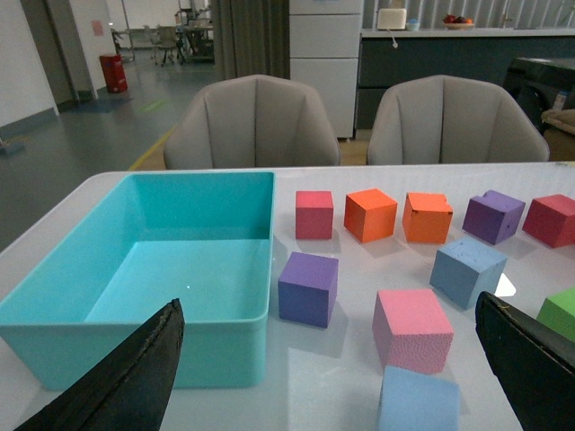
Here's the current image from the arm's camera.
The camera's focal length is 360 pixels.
Tell me the along-axis distance from the gripper's tips to the block @ 411,328. In cm, please. No need to be exact.
Answer:
16 centimetres
In the image from the wrist camera, what shift lines the gripper up on the block @ 411,328, in cm? No need to be exact.
Answer:
right: 11 centimetres, down: 19 centimetres
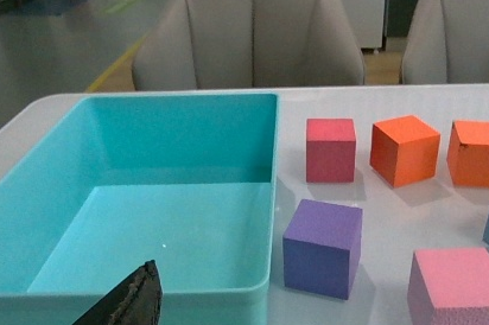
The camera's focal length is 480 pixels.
Tell me the along-axis distance from the gripper's tips to the block @ 459,299. In cm, please. No need to be exact.
Answer:
16 centimetres
In the image from the wrist camera, what shift lines the gripper up on the block @ 459,299, in cm? No need to be exact.
Answer:
right: 11 centimetres, down: 19 centimetres
